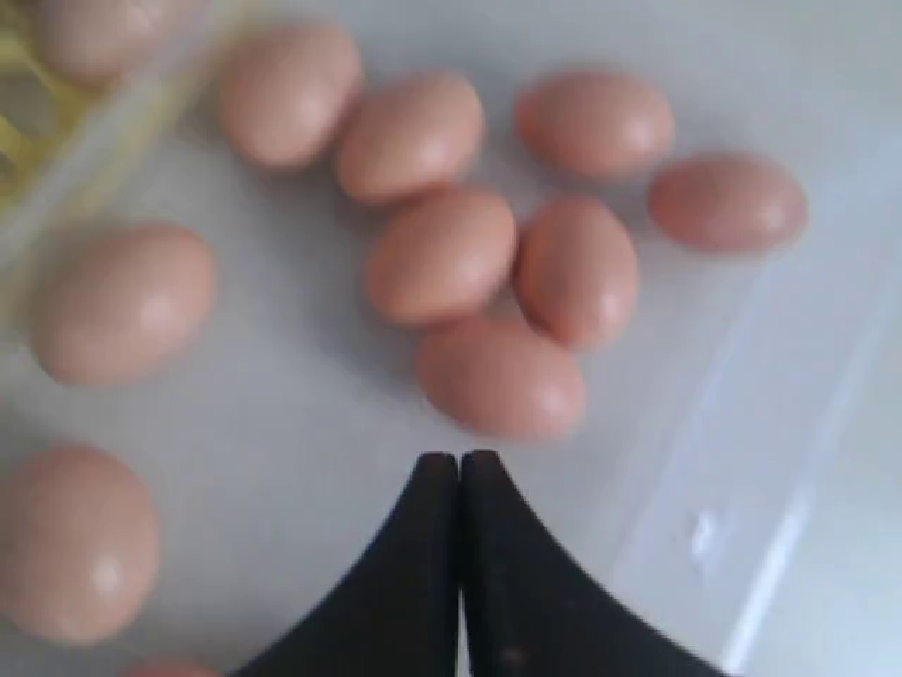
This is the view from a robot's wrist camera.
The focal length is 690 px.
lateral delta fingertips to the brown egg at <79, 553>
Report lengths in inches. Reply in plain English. To line the gripper up with the brown egg at <79, 553>, it needs to move 3.9 in to the left.
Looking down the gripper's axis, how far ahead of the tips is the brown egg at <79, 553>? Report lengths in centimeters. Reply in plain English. Ignoring sideways offset, the brown egg at <79, 553> is ahead of the fingertips along the gripper's axis by 5.2 cm.
